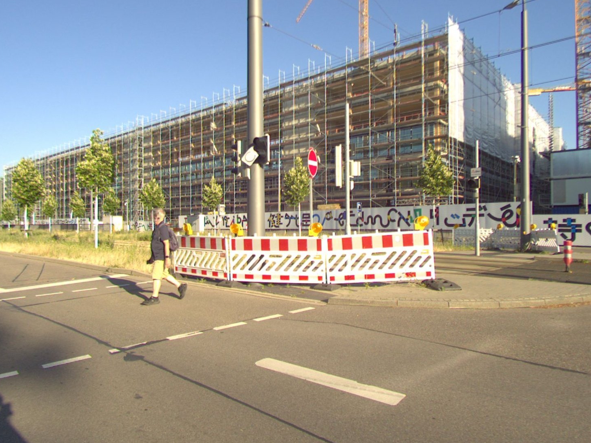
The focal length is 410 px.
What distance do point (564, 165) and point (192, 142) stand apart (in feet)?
179

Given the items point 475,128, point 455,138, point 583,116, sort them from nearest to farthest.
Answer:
1. point 455,138
2. point 475,128
3. point 583,116

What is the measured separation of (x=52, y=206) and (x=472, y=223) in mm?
59528

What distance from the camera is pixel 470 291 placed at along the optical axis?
7.31 metres

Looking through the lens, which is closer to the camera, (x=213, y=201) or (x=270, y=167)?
(x=213, y=201)

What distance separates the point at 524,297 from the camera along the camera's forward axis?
22.8 feet

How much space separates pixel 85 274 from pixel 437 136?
38880mm

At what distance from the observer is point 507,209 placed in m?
30.7

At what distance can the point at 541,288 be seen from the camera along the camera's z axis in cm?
762

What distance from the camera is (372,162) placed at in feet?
162

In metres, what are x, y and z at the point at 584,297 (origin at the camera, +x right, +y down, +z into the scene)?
(4.69, 1.19, 6.94)

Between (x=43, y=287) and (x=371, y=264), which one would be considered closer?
(x=43, y=287)

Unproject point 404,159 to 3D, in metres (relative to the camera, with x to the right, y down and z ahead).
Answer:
(12.28, -6.88, 46.96)

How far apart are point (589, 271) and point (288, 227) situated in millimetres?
37369

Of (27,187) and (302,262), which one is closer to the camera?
(302,262)

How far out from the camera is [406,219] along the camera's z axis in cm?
3666

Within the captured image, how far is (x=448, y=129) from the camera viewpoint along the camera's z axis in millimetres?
41989

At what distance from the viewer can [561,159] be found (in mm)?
44467

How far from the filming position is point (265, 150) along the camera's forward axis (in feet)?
195

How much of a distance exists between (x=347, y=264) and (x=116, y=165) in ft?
44.4

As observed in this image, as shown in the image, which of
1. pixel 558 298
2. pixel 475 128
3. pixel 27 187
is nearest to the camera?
pixel 558 298

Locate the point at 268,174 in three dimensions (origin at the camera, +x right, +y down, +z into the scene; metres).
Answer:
(-4.06, -6.75, 59.83)

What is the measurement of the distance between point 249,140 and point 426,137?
3329cm
